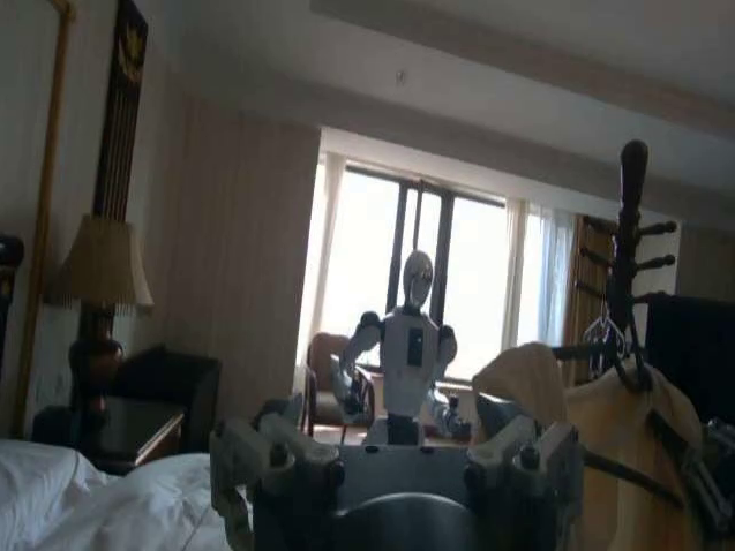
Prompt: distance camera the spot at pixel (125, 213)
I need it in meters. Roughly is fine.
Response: 2.35 meters

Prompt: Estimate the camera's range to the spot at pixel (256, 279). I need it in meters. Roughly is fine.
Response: 3.32 meters

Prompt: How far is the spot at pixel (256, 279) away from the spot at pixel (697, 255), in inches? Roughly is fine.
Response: 192 inches

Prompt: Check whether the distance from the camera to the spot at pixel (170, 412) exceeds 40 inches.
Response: Yep

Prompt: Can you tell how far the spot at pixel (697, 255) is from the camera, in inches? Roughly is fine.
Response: 167 inches

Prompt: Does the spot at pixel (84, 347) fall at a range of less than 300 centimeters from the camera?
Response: Yep

